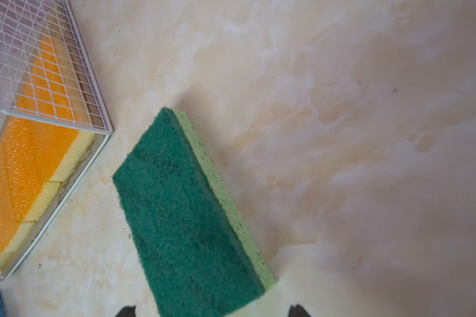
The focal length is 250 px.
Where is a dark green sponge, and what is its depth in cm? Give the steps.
Position in the image: (187, 225)
Endpoints: (134, 147), (225, 316)
Span in the image = sqrt((225 - 134)^2 + (316 - 147)^2) = 192 px
True span: about 11.2 cm
Distance = focal length * true span / span in the image = 250 * 11.2 / 192 = 14.6 cm
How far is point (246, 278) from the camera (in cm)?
11.6
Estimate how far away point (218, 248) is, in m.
0.126
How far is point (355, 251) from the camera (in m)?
0.108
